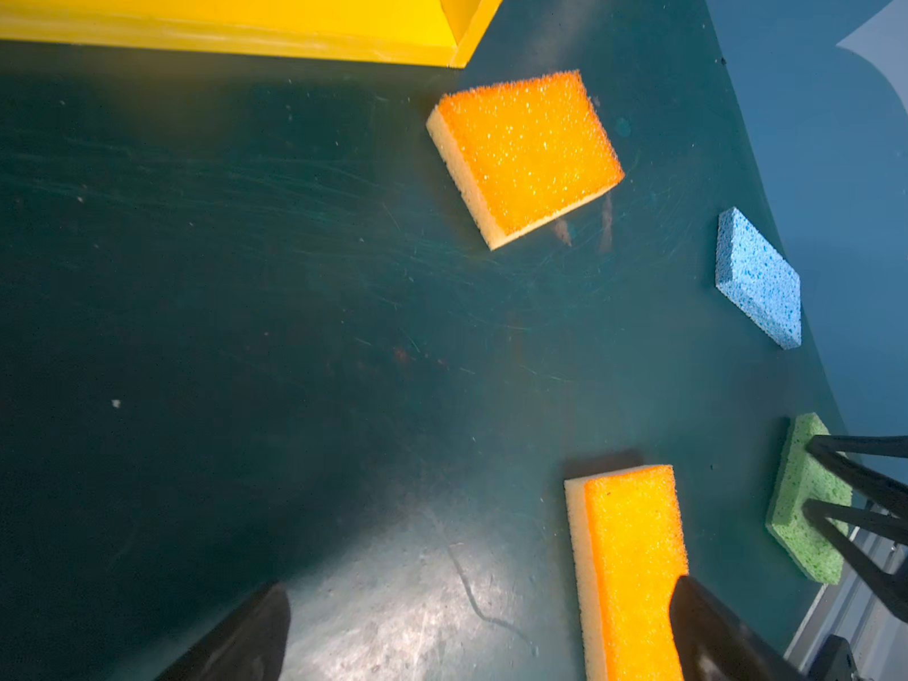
In a pixel editor, which arrow, right or left, would you hold to drag a marker placed on the green sponge at (x=806, y=480) over to the small orange sponge at (x=518, y=135)? Return JSON.
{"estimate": "left"}

In the camera view, does sliding the small orange sponge at (x=518, y=135) away from the green sponge at (x=806, y=480) mean moving it right or left? Return JSON.
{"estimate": "left"}

If this photo were flipped upside down, would the small orange sponge at (x=518, y=135) appear below the green sponge at (x=806, y=480)? Return JSON.
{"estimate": "yes"}

Once the picture is rotated 180 degrees, which would have the smaller top-origin y pixel value, the green sponge at (x=806, y=480) or the blue sponge at (x=756, y=277)? Return JSON.
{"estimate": "the green sponge"}

With the gripper at the image centre, which of its sides is less likely to bump the blue sponge at (x=756, y=277), right or left? Return JSON.
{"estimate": "left"}

